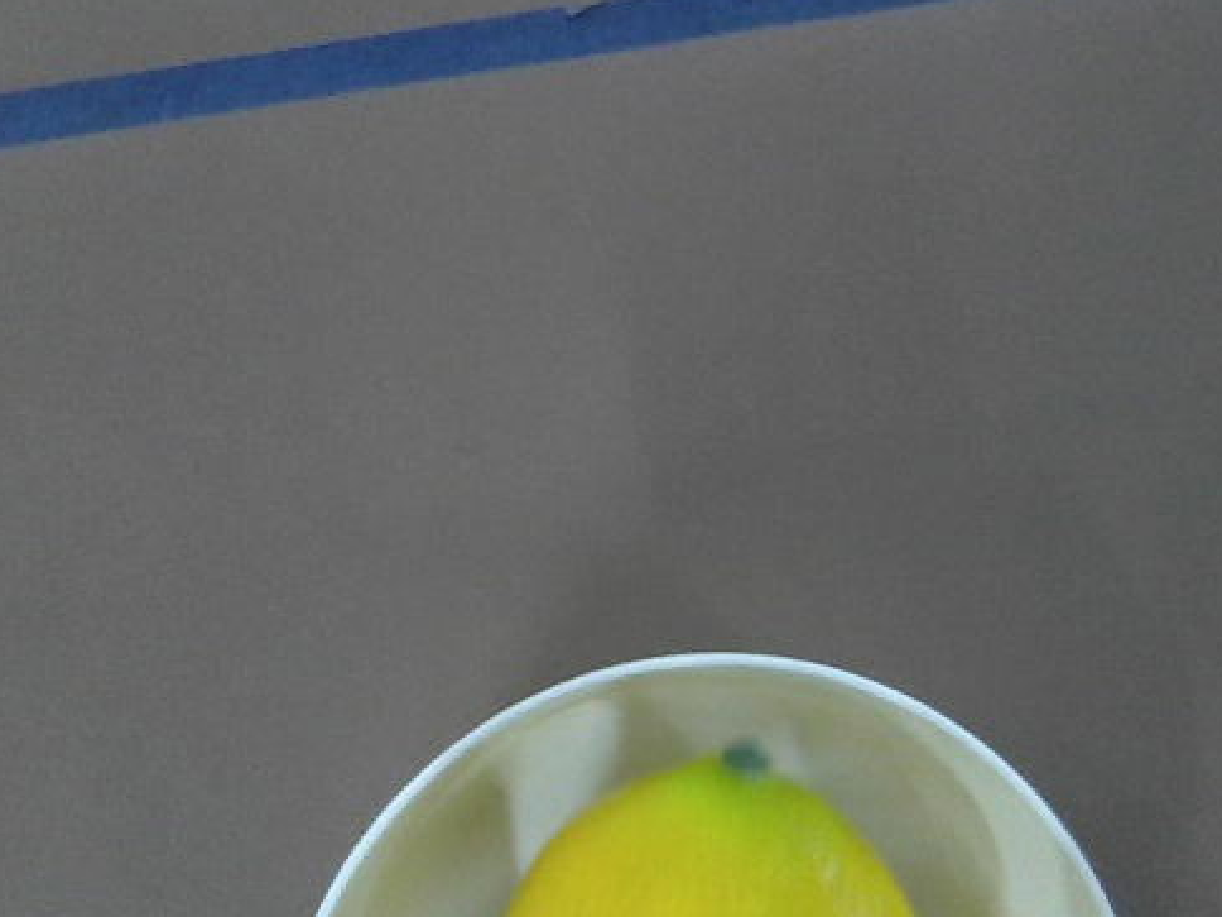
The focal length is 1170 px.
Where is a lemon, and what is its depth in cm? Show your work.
Position in the image: (710, 893)
Opposite edges: (523, 881), (895, 881)
Span in the image = 895 - 523 = 372 px
Actual span: about 5.5 cm
Distance = focal length * actual span / span in the image = 1170 * 5.5 / 372 = 17.3 cm
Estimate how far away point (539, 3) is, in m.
0.212
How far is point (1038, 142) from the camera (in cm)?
21.3
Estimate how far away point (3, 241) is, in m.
0.208
